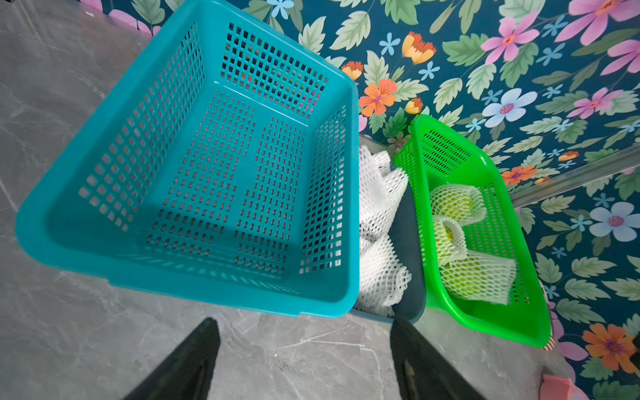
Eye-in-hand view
The dark tray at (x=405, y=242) lies at roughly 358 mm from the camera.
Compared with the jaws, the blue basket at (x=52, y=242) is off to the left.
Relative to the jaws, the side-to-side position of the dark tray is 154 mm right.
